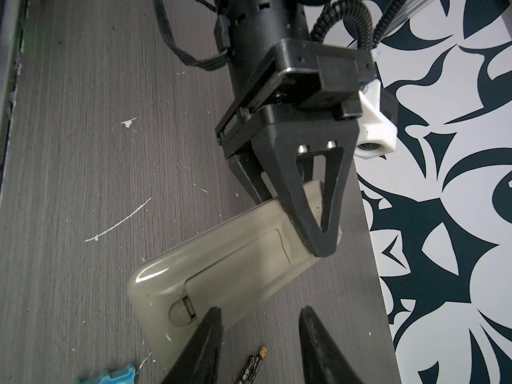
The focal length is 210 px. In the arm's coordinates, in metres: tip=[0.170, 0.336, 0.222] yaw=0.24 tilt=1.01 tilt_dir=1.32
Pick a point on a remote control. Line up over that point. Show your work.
Remote control: pixel (221, 266)
Going straight down, the gripper lands at: (237, 313)
Gap right in the image ≈ -0.012 m
Gap up in the image ≈ 0.022 m
Image right, in the arm's axes = (cos(yaw), sin(yaw)) = (cos(0.24), sin(0.24)) = (0.971, 0.238)
Image up, in the arm's axes = (-sin(yaw), cos(yaw)) = (-0.238, 0.971)
Move = gap right · image right + gap up · image up = -0.012 · (0.971, 0.238) + 0.022 · (-0.238, 0.971) = (-0.017, 0.019) m
Target = tip + move = (0.170, 0.336) + (-0.017, 0.019) = (0.153, 0.355) m
Length of the move = √((-0.017)² + 0.019²) = 0.025 m
Lined up before the move (within 0.02 m)? 0.025 ≥ 0.02, so no
